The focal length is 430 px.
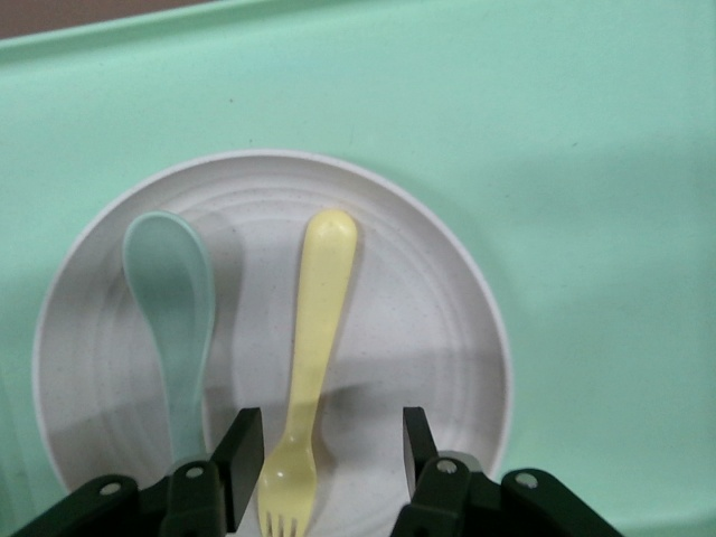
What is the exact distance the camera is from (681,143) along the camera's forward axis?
18.3 cm

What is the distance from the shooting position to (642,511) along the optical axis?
20.0 cm

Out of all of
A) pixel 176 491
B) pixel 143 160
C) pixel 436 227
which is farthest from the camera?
pixel 143 160

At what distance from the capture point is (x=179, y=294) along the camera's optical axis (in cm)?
18.0

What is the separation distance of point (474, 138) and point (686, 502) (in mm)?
194

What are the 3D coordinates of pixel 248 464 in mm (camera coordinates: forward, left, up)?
(140, 36, -63)

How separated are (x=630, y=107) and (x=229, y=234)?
0.181m

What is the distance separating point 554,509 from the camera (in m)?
0.095

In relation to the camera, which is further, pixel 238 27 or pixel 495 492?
pixel 238 27

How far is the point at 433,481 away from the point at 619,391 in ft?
0.434

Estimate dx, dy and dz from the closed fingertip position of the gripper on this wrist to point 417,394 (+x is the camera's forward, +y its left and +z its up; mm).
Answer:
(34, -37, 3)

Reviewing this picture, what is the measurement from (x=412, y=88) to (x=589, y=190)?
89 millimetres

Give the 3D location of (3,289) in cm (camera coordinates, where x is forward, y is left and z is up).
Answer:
(20.3, 16.9, -0.9)

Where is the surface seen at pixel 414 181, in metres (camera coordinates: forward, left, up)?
(0.190, -0.024, 0.039)

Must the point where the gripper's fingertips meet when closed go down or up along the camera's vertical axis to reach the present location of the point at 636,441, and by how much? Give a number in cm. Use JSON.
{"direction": "down", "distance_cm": 1.9}

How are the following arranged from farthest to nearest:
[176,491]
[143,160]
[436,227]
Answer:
1. [143,160]
2. [436,227]
3. [176,491]

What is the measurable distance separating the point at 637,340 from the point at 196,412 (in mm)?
198

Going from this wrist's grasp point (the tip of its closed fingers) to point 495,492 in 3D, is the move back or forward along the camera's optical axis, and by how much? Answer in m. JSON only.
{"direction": "back", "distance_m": 0.054}

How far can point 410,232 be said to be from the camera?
186mm

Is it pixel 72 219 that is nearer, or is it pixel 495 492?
pixel 495 492

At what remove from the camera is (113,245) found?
17.9cm

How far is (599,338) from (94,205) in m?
0.237

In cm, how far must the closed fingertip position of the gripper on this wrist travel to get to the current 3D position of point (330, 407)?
3.5

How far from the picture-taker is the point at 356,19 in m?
0.183

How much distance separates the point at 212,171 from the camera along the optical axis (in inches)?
6.82

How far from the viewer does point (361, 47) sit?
184 millimetres
